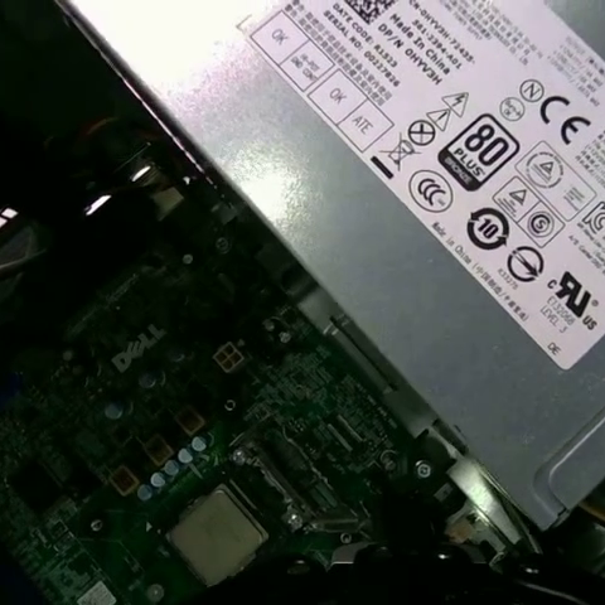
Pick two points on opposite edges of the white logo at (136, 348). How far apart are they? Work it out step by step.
True size ≈ 2.5 cm
Edge pixels: (116, 366), (159, 329)
Size in the image = √((159 - 116)² + (366 - 329)²) = 57 px
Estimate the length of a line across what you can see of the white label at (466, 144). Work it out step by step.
True size ≈ 4.2 cm
Edge pixels: (406, 205), (575, 36)
Size in the image = √((575 - 406)² + (205 - 36)²) = 239 px
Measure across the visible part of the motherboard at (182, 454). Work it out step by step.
True size ≈ 16.0 cm
Edge pixels: (32, 579), (324, 338)
Size in the image = √((324 - 32)² + (579 - 338)²) = 379 px
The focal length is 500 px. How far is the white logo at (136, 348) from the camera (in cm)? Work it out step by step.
Distance = focal length · true size / size in the image = 500 · 2.5 / 57 = 21.9 cm
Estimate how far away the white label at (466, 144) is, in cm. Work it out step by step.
Distance = focal length · true size / size in the image = 500 · 4.2 / 239 = 8.8 cm
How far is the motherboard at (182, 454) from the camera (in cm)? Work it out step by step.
Distance = focal length · true size / size in the image = 500 · 16.0 / 379 = 21.1 cm
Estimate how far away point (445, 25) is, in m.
0.085
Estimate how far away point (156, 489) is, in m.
0.212
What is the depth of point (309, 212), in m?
0.082
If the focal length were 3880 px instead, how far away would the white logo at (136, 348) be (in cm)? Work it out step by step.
Distance = focal length · true size / size in the image = 3880 · 2.5 / 57 = 170.2 cm
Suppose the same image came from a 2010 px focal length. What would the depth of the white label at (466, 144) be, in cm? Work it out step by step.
Distance = focal length · true size / size in the image = 2010 · 4.2 / 239 = 35.3 cm
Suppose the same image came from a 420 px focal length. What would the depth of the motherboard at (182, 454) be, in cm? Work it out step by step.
Distance = focal length · true size / size in the image = 420 · 16.0 / 379 = 17.7 cm
